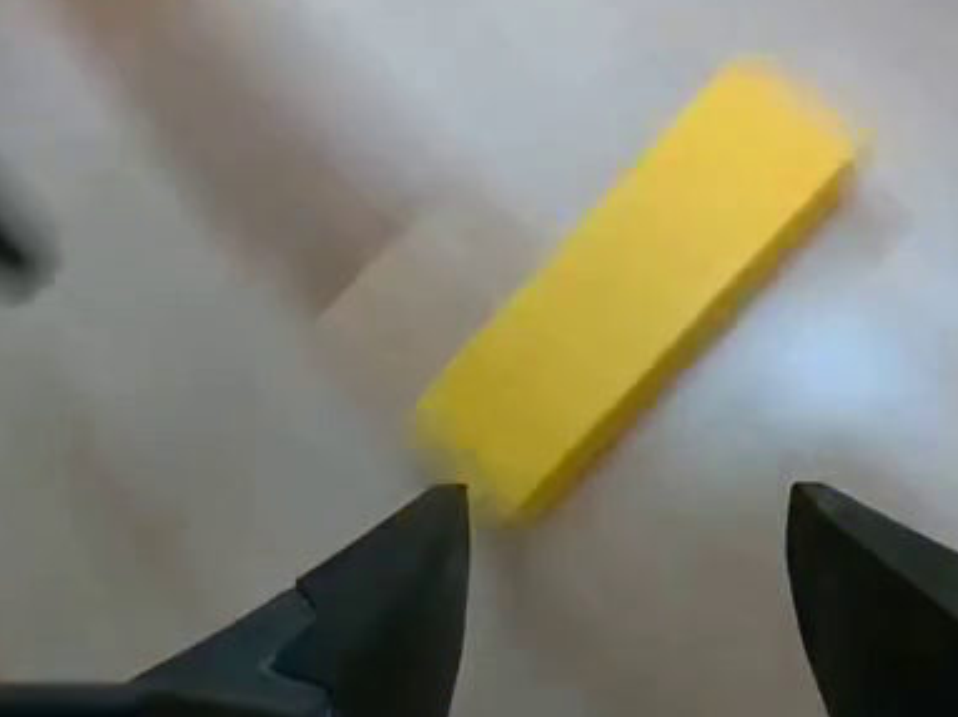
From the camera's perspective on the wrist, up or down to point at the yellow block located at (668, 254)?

Up.

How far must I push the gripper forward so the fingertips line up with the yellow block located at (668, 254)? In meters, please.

0.03 metres.

